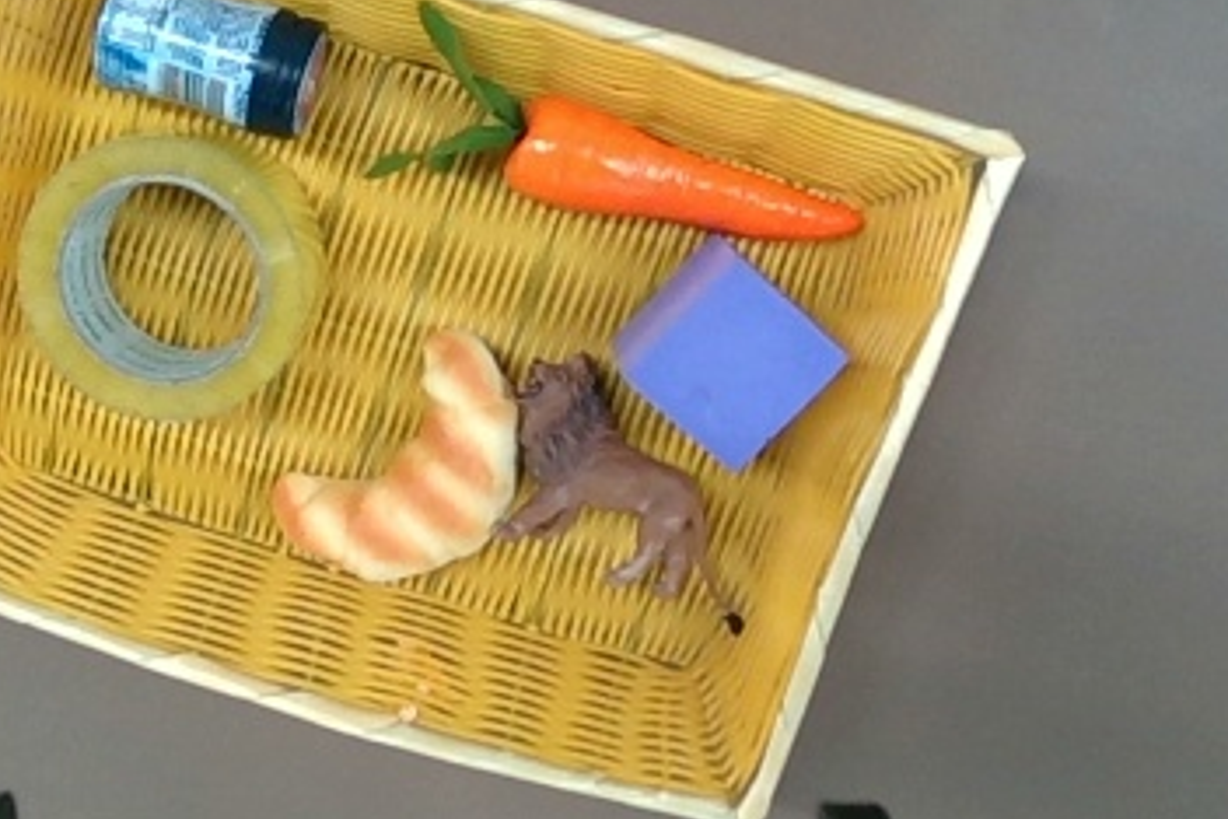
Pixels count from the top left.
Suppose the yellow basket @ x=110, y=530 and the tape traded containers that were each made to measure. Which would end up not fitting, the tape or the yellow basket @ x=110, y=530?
the yellow basket
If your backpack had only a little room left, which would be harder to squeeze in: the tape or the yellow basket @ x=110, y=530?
the yellow basket
